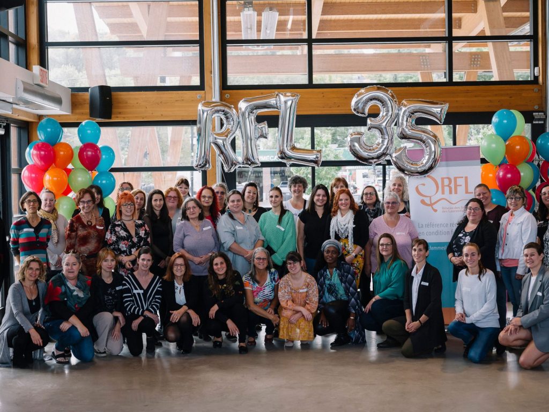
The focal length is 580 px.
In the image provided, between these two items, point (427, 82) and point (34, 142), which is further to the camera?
point (427, 82)

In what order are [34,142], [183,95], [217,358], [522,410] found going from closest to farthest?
[522,410] → [217,358] → [34,142] → [183,95]

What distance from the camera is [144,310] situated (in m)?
5.13

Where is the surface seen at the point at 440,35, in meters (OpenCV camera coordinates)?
(2.51, -2.58, 8.84)

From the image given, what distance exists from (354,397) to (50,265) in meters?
3.24

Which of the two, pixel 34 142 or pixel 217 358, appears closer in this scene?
pixel 217 358

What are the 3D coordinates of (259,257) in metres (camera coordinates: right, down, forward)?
(-0.14, 0.46, 5.25)

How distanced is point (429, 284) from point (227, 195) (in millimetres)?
2094

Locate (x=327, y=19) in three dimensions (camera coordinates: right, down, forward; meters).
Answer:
(0.80, -2.82, 8.83)

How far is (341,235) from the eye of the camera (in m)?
5.49

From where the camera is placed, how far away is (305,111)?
859 centimetres

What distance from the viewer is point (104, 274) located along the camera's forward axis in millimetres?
5145

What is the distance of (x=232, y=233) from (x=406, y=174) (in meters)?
1.74

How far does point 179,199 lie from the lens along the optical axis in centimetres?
595

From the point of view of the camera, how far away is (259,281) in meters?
5.39

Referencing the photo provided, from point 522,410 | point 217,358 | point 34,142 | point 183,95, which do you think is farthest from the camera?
point 183,95

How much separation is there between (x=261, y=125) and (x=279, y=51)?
3782 mm

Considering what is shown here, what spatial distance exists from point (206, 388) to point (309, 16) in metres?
6.30

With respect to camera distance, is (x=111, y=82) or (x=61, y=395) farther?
(x=111, y=82)

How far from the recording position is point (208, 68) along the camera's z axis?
860cm

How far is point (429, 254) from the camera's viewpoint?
18.6 ft

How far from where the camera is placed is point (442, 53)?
347 inches

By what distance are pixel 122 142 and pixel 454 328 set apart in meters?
5.78
